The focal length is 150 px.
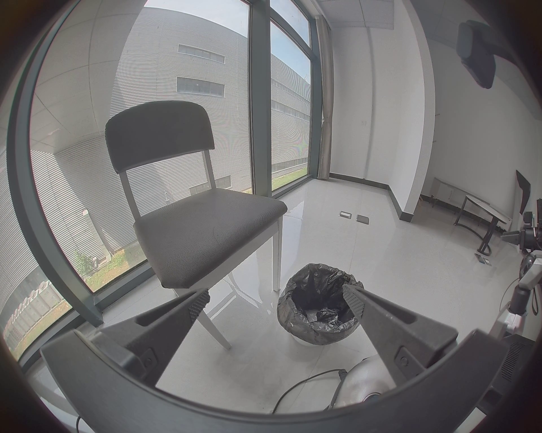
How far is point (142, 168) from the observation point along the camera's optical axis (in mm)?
575

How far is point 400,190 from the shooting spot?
1.421 metres

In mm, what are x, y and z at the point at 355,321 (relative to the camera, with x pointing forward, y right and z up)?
(296, 222, -273)

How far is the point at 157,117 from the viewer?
1.108 feet

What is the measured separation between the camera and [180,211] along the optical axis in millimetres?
398

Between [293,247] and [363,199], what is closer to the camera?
[293,247]

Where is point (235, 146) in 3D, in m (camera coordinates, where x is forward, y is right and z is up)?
(1.063, -0.283, 0.557)

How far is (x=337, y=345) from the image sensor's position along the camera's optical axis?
41.0 cm

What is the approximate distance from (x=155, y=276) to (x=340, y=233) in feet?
4.156

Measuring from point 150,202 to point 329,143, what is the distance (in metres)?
2.462

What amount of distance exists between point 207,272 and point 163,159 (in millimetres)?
420

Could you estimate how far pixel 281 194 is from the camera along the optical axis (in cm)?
170.7

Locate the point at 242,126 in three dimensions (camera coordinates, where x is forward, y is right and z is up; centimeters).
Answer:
(105.6, -23.0, 73.3)

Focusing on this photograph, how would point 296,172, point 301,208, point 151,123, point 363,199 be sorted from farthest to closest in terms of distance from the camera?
point 296,172 > point 363,199 > point 301,208 > point 151,123

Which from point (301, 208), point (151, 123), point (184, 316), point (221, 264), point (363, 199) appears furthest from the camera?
point (363, 199)

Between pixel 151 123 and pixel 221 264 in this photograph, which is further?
pixel 151 123

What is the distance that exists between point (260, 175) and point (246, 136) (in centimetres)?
35.2

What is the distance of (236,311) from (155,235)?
1.531ft

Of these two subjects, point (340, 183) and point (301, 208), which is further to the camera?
point (340, 183)

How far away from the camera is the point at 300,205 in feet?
4.847

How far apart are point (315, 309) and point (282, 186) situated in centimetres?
156.9

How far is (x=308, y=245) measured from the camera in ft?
3.106

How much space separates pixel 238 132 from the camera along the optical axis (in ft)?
3.429
